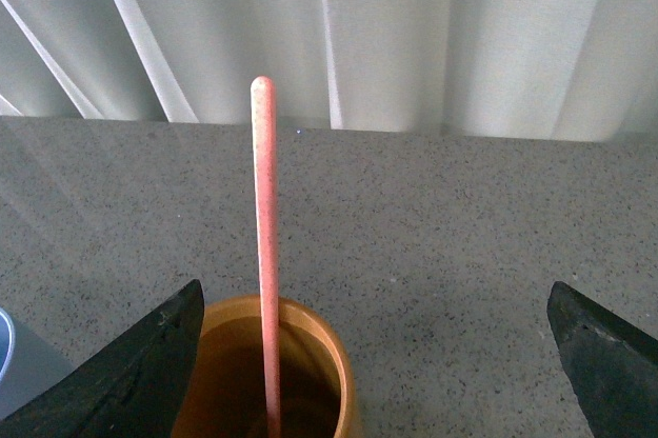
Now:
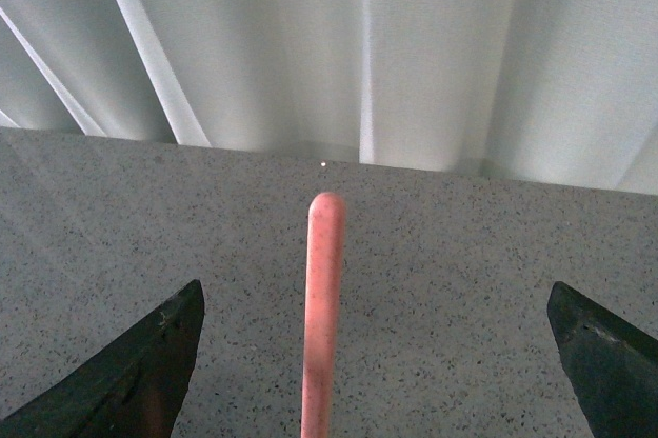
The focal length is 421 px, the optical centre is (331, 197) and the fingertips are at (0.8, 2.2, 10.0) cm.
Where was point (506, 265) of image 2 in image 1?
[455, 203]
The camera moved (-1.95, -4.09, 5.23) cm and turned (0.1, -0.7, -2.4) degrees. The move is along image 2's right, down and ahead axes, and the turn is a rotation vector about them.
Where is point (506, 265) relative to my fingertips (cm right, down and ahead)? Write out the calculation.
Same point in image 1: (455, 203)
Lens distortion: small
Corrected for the turn = (455, 203) rotated by (-0.1, 0.7, 2.4) degrees = (460, 209)
Shift in y = 209 - 265 = -56 px
Pixels from centre = 209 - 197 = 12 px
Depth = (focal length * move down - pixels from centre * move ahead) / shift = (421 * (-4.09) - 12 * 5.23) / (-56) = (-1721.89 - 62.76) / (-56) = -1784.65 / (-56) = 31.9 cm
Right of the camera ~ 13.4 cm
Down from the camera ~ 5.2 cm
From the fingertips = (right, down, depth) - fingertips = (13.4, 5.2, 31.9) - (0.8, 2.2, 10.0) = (12.6, 3.0, 21.9) cm
Between the fingers? no
